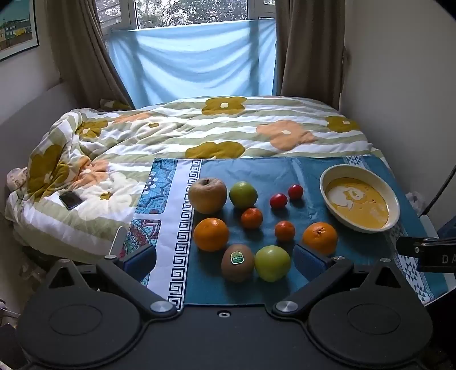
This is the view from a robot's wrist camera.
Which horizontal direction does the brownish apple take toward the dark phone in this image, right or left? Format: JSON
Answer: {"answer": "left"}
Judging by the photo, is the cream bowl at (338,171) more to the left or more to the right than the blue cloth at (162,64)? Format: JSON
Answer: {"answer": "right"}
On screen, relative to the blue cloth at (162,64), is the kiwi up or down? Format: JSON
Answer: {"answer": "down"}
